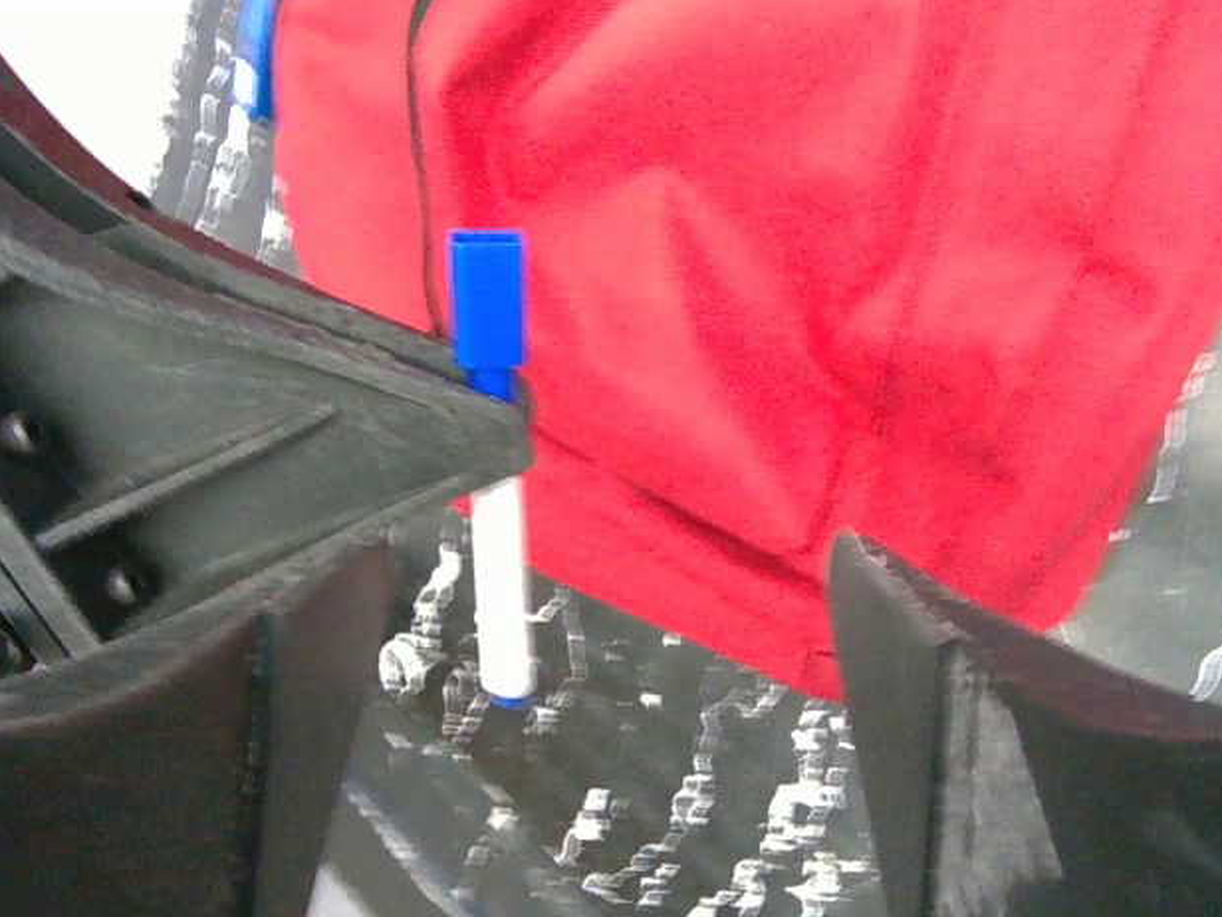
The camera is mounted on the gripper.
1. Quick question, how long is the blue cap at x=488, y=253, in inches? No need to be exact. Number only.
1
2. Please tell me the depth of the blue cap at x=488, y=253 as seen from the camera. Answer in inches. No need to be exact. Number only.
6
